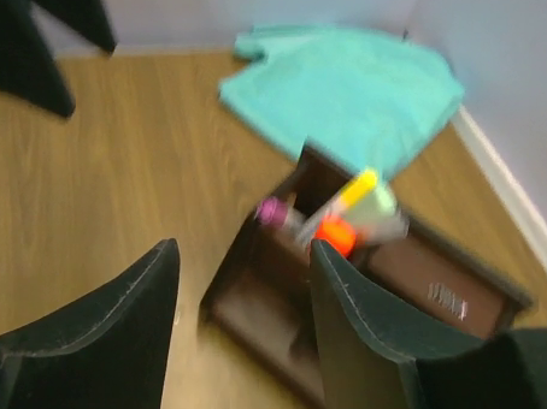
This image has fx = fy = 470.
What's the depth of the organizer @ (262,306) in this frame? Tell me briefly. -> In camera coordinates, the organizer @ (262,306) has a depth of 390 millimeters.
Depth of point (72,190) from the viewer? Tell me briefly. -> From the viewpoint of this photo, point (72,190) is 473 millimeters away.
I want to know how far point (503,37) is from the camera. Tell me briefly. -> The range from the camera to point (503,37) is 595 millimeters.
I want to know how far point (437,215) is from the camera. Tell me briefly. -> The depth of point (437,215) is 541 millimeters.
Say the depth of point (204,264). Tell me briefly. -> Seen from the camera, point (204,264) lies at a depth of 454 millimeters.
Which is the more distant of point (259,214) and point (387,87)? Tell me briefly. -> Given point (259,214) and point (387,87), the farther one from the lens is point (387,87).
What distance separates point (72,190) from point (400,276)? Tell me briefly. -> Going straight from point (72,190) to point (400,276) covers 329 millimeters.
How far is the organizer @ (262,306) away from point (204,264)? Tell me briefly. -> As the crow flies, the organizer @ (262,306) to point (204,264) is 89 millimeters.
